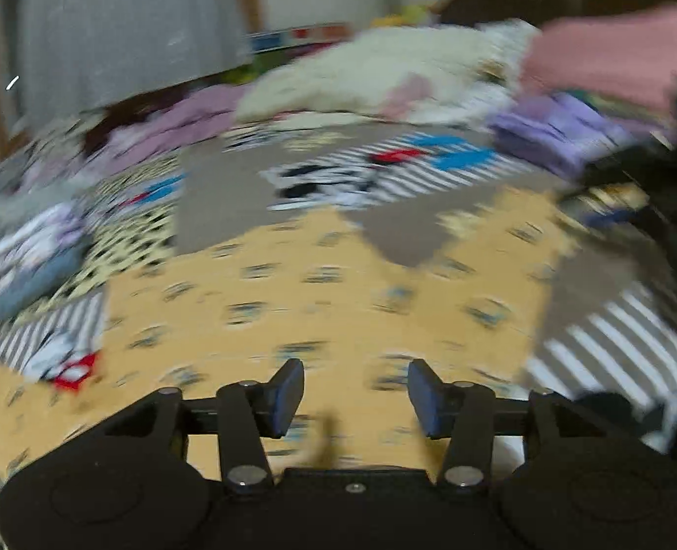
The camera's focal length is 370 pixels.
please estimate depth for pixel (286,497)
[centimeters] about 5.4 cm
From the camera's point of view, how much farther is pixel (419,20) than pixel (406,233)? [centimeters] about 95.7 cm
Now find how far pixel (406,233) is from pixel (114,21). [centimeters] about 176.4 cm
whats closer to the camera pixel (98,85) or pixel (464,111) pixel (464,111)
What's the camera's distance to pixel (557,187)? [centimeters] about 43.4 cm
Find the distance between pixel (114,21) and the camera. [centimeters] about 114.8 cm
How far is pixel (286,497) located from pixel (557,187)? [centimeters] about 51.6 cm
